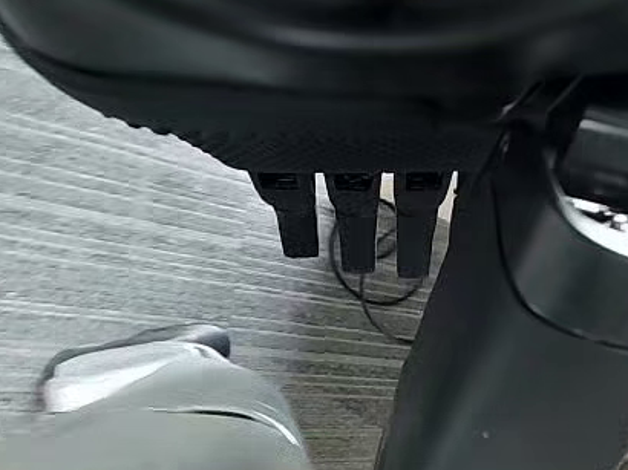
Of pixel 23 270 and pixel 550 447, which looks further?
pixel 23 270

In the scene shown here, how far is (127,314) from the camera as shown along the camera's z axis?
1.827 feet

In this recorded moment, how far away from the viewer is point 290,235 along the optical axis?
156 mm

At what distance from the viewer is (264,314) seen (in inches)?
23.60

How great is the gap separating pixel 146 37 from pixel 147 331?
0.549 meters

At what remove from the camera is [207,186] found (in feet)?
1.886

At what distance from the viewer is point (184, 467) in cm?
16.9

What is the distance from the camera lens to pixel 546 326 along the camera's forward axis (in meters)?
0.057

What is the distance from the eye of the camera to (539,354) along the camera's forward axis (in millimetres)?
59

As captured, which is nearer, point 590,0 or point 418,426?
point 590,0

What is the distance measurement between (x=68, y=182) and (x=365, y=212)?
1.539 feet

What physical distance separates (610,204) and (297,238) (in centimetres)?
11.0

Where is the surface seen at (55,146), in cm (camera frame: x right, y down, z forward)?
(-25.8, -8.9, 53.5)

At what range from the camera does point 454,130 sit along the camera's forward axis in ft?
0.215

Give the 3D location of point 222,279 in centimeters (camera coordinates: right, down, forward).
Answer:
(-10.6, 5.4, 58.4)

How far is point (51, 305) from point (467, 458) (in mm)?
552

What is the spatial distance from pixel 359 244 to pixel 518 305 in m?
0.111

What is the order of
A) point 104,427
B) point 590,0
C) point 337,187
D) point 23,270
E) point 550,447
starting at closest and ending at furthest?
1. point 590,0
2. point 550,447
3. point 337,187
4. point 104,427
5. point 23,270

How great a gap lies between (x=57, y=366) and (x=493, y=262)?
22.52 inches

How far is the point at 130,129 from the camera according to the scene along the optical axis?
553 millimetres

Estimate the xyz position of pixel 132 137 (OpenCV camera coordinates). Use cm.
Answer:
(-19.2, -10.5, 55.4)

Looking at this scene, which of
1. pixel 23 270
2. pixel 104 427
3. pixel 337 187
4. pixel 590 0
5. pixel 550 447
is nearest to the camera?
pixel 590 0

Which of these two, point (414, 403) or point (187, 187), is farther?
point (187, 187)
